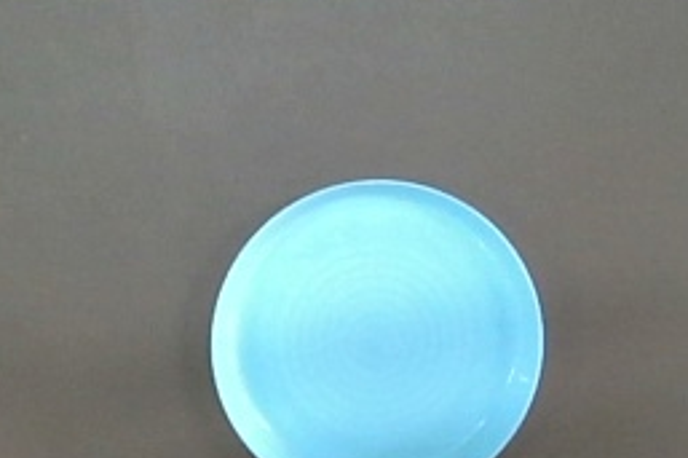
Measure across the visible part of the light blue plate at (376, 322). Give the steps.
Real span ≈ 18.4 cm
Edge pixels: (212, 342), (542, 342)
Apparent span = 542 - 212 = 330 px
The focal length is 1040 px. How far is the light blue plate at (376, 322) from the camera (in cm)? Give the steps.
Distance = focal length * real span / apparent span = 1040 * 18.4 / 330 = 58.0 cm
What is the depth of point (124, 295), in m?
0.585
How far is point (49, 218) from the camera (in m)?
0.578
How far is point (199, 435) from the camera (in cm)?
59.8
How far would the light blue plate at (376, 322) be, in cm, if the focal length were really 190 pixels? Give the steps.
Distance = focal length * real span / apparent span = 190 * 18.4 / 330 = 10.6 cm
